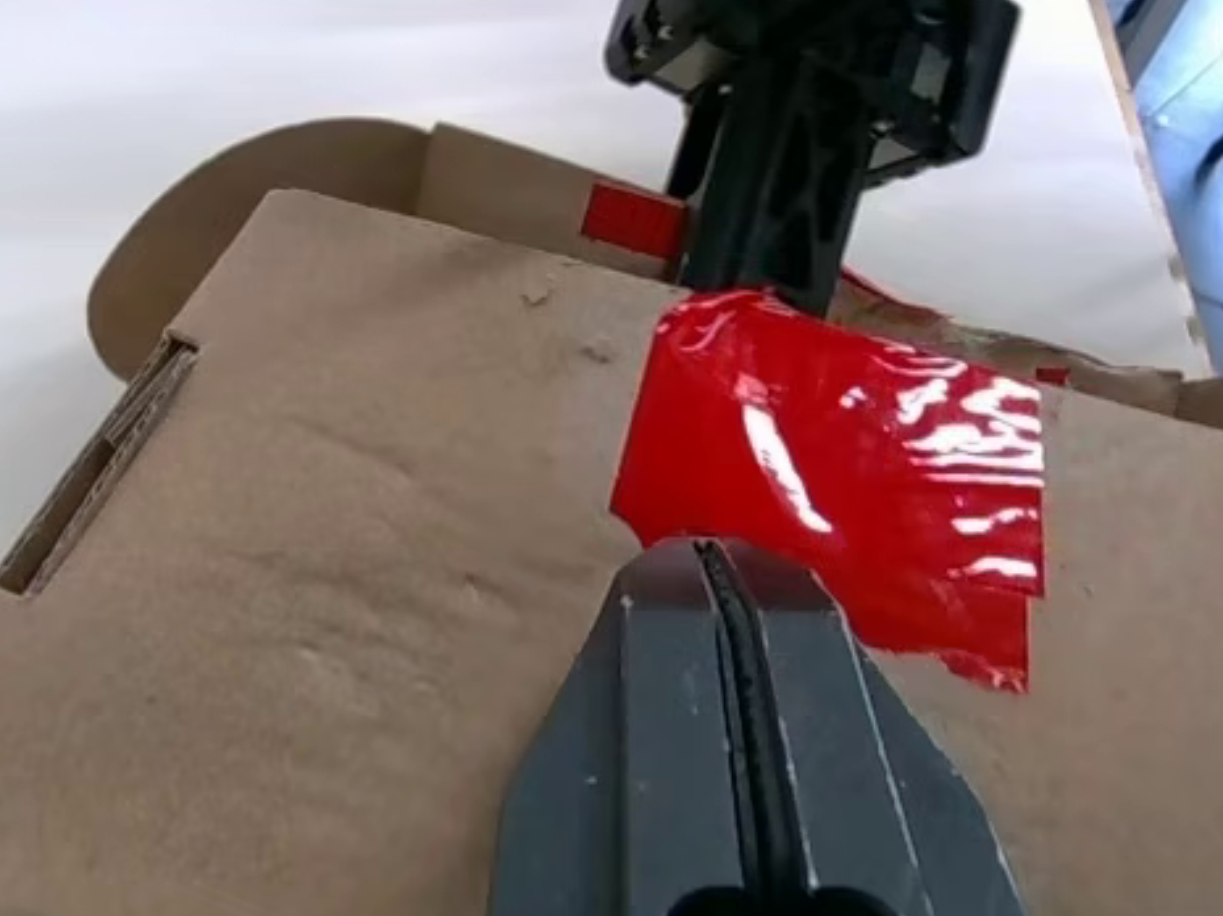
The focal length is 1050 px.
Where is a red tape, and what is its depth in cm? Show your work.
Location: (879, 464)
Opposite edges: (638, 408), (1039, 545)
Size in pixels = sqrt((1039 - 638)^2 + (545 - 408)^2) = 424 px
Actual size ≈ 4.6 cm
Distance from the camera = focal length * actual size / size in pixels = 1050 * 4.6 / 424 = 11.4 cm
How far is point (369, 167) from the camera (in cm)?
16.8
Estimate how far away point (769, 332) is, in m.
0.124
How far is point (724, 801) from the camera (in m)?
0.062
